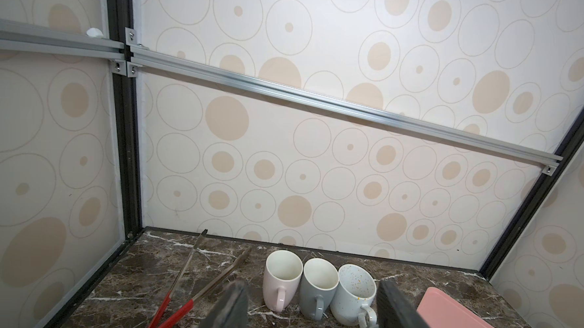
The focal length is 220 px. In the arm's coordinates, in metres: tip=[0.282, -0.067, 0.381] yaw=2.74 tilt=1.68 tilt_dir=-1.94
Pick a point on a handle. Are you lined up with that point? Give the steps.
Handle: at (318, 298)
Going straight down, the gripper lands: below the image
Error right in the image ≈ 0.088 m
Error up in the image ≈ 0.258 m
Image right, in the arm's axes = (cos(yaw), sin(yaw)) = (cos(2.74), sin(2.74)) = (-0.920, 0.391)
Image up, in the arm's axes = (-sin(yaw), cos(yaw)) = (-0.391, -0.920)
Move = error right × image right + error up × image up = 0.088 × (-0.920, 0.391) + 0.258 × (-0.391, -0.920) = (-0.182, -0.203) m
Target = tip + move = (0.282, -0.067) + (-0.182, -0.203) = (0.100, -0.270) m
Length of the move = √((-0.182)² + (-0.203)²) = 0.273 m
Lined up (within 0.02 m)? 0.273 ≥ 0.02, so no
